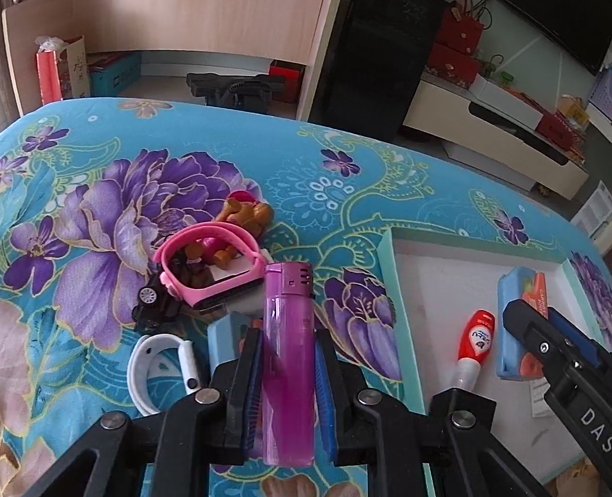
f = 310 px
Tell me the distance from the viewpoint to the spot at pixel (446, 69). Give it in cm. Round it. Write numbers in words. One hundred seventeen centimetres.
Say the depth of the spot at pixel (200, 93). Give it in cm. Round it. Write numbers in words. One hundred six centimetres.
Let me check the distance from the spot at pixel (422, 82) to the spot at pixel (200, 93). Give it in cm. Round it. Write numbers in words. Eighty-nine centimetres.
What's the spatial distance between the spot at pixel (151, 226) and the spot at pixel (271, 265)? Give it in cm. Round it. Write numbers in words. Sixteen centimetres.
Determine whether the spot at pixel (422, 82) is positioned farther from the camera than the spot at pixel (271, 265). Reply YES or NO. YES.
Calculate the distance from the spot at pixel (104, 367) to the spot at pixel (446, 69). Give it in cm. Round it. Write numbers in words. One hundred fifty-seven centimetres.
Camera distance of the spot at pixel (151, 226)? Give it in cm. Round it. Write numbers in words. Twenty-three centimetres.
